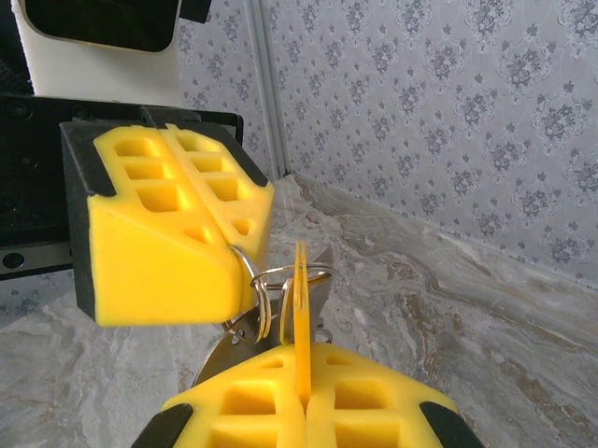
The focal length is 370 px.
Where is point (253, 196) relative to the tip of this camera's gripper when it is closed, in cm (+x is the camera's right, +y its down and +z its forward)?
(-1.4, -4.3, 1.0)

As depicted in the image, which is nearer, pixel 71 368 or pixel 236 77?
pixel 71 368

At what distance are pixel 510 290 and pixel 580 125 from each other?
0.819 feet

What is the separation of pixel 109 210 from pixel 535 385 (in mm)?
515

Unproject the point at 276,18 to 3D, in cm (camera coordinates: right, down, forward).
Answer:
(-5.2, -44.6, 78.2)

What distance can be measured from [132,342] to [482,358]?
0.501m

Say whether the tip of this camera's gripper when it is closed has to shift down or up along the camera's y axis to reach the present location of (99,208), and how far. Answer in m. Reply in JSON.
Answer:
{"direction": "up", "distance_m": 0.039}

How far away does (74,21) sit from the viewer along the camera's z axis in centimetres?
11.4

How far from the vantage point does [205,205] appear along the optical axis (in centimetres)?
9.3

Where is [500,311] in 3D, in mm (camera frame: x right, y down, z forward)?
(290, 126, 525)

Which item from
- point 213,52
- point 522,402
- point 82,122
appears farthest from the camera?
point 213,52

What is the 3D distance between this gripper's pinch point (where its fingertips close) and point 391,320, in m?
0.472

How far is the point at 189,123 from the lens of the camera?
12.7cm

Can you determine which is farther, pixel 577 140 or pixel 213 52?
pixel 213 52

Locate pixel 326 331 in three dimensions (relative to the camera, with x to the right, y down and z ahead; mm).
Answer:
(37, 152, 516)

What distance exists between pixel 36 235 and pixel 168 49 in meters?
0.082

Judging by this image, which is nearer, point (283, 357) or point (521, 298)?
point (283, 357)

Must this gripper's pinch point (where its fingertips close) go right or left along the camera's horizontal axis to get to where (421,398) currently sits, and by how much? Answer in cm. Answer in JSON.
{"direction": "right", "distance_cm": 2.1}

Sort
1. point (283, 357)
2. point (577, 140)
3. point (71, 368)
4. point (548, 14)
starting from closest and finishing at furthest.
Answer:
point (283, 357) < point (548, 14) < point (577, 140) < point (71, 368)

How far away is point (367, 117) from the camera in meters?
0.726

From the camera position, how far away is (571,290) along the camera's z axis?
0.539 metres

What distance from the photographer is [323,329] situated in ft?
1.670

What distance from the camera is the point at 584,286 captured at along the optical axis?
0.544 metres

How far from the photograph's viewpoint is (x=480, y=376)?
17.60 inches

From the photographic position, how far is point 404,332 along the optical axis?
0.514 m

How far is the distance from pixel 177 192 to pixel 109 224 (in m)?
0.020

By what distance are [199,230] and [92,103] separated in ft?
0.224
